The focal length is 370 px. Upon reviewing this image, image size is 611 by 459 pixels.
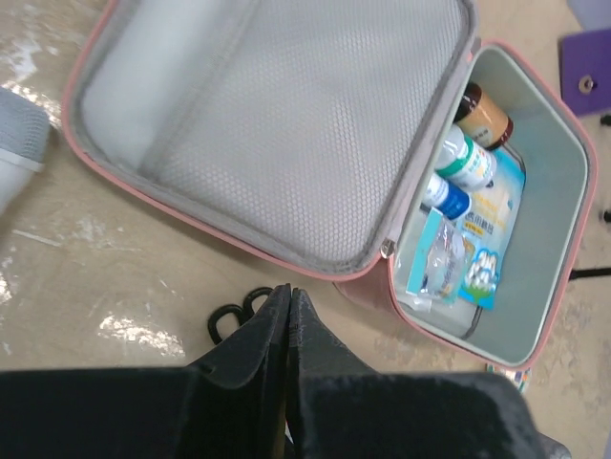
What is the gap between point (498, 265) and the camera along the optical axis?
427mm

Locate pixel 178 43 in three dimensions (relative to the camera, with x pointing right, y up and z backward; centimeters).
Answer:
(-8.6, 12.1, -23.7)

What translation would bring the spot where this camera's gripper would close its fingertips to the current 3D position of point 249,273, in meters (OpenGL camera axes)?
(-0.042, -0.008, -0.154)

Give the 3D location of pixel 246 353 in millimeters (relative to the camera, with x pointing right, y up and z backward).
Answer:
(-14, -27, -83)

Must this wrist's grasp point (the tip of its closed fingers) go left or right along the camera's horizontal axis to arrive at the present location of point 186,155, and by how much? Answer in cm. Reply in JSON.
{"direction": "left", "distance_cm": 7.0}

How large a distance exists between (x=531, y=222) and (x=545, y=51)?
23.9 centimetres

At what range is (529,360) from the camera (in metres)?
0.366

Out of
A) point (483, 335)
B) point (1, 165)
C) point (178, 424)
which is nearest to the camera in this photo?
point (178, 424)

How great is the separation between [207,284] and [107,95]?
5.70 inches

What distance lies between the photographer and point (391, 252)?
0.874ft

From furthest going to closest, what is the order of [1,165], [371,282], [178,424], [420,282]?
[420,282] → [371,282] → [1,165] → [178,424]

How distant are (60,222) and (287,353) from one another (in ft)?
0.716

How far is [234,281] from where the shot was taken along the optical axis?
296 mm

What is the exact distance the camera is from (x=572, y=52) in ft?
1.592

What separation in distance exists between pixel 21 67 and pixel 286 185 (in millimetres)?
174

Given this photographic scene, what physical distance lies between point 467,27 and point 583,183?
0.234m

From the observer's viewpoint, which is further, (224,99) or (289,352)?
(224,99)

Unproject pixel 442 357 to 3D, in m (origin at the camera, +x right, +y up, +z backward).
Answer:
(0.149, -0.142, -0.423)

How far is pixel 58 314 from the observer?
0.239 m

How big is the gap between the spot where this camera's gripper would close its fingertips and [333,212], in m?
0.119

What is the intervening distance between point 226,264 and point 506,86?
30.6 centimetres

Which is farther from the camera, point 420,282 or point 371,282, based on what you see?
point 420,282

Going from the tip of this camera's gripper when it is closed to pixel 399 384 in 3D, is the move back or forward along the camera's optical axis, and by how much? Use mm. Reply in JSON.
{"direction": "back", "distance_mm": 116}

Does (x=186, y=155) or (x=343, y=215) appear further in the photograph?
(x=343, y=215)

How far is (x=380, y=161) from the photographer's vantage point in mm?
266

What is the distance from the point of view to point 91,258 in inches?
9.69

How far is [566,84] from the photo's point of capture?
49.9 centimetres
